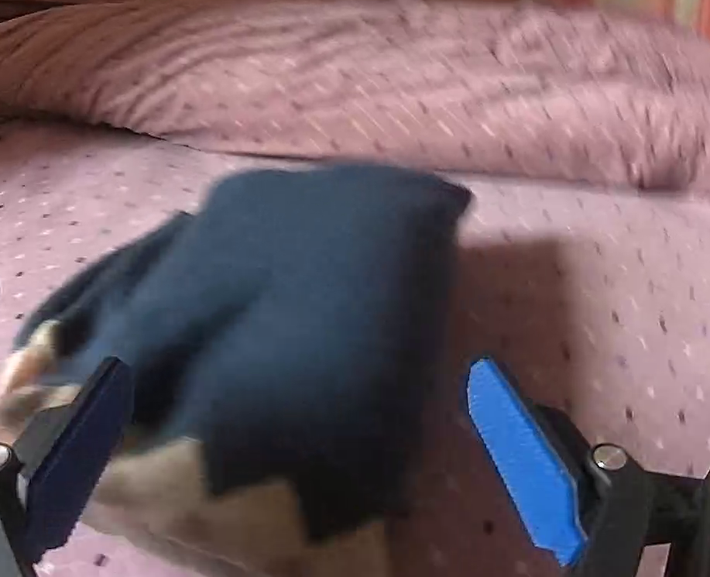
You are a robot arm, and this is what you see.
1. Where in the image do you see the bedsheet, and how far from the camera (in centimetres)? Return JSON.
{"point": [645, 337], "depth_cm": 36.5}
